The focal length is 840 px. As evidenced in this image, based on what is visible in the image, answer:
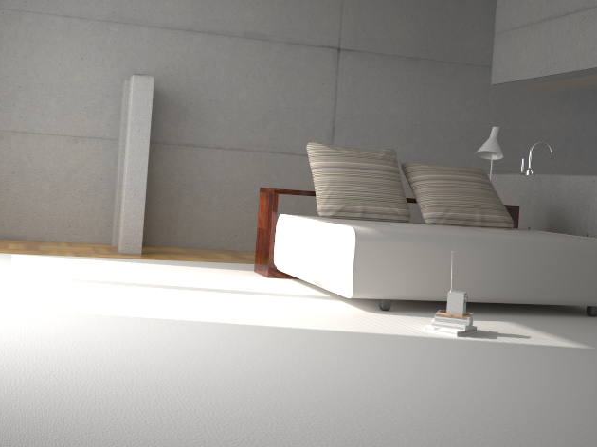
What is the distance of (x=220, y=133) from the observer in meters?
8.95

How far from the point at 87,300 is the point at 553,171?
7055 mm

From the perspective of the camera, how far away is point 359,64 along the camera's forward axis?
9.42m

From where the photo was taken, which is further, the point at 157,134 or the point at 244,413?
the point at 157,134

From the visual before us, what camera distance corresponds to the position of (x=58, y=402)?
8.96ft

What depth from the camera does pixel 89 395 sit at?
2844 mm

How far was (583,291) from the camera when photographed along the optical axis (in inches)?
227

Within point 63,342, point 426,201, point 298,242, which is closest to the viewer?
point 63,342

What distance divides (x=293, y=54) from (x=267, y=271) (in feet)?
10.9

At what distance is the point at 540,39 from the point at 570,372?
5.03m

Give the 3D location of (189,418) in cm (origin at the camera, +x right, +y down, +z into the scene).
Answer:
(-35, 62, 268)

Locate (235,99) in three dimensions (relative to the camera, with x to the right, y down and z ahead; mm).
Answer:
(-682, -1339, 8984)

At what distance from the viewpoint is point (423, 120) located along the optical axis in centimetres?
972

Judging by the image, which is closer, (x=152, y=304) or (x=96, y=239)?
(x=152, y=304)

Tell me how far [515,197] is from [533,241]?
2.89 m

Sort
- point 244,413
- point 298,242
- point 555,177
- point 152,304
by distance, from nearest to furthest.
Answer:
point 244,413 < point 152,304 < point 298,242 < point 555,177

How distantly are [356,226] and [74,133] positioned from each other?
13.7ft

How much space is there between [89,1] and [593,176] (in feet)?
17.0

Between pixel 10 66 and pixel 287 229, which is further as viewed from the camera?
pixel 10 66

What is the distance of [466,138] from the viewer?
9.91 metres

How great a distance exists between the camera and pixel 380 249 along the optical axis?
207 inches

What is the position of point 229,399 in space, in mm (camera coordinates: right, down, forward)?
(-241, 611, 2951)

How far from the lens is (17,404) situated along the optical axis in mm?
2660
